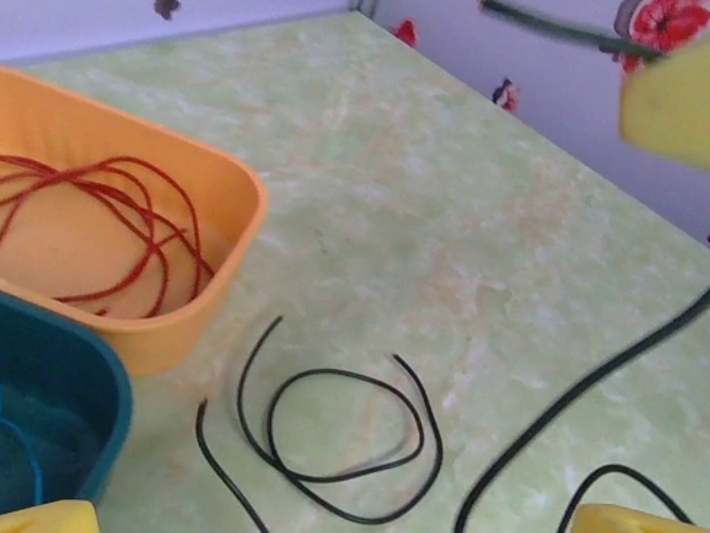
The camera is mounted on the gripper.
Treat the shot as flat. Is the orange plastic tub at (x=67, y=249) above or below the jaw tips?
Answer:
In the shot, the orange plastic tub at (x=67, y=249) is above the jaw tips.
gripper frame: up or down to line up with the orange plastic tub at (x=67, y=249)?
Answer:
You'd move down.
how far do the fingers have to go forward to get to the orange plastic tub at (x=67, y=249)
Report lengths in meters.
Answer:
Roughly 0.275 meters ahead of the tips.
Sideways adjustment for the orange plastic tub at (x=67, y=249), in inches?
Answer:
6.9 inches left or so.
